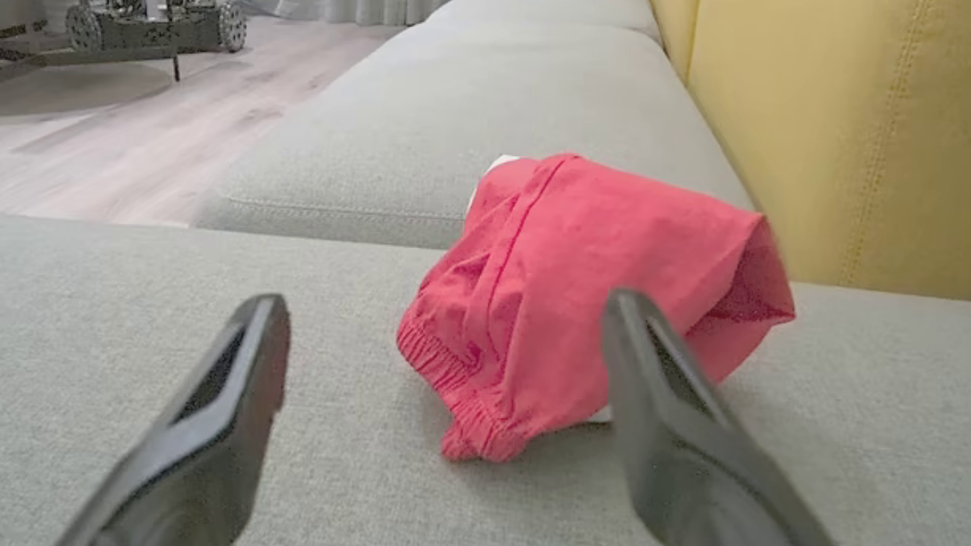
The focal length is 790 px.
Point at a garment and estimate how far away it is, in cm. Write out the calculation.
Location: (581, 229)
Edges: (400, 349), (760, 215)
Apparent span = √((760 - 400)² + (349 - 215)²) = 384 px
Real span ≈ 15.3 cm
Depth = focal length · real span / apparent span = 790 · 15.3 / 384 = 31.5 cm
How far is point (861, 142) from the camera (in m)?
0.59
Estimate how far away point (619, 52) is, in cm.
128.5
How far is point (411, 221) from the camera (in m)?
0.71
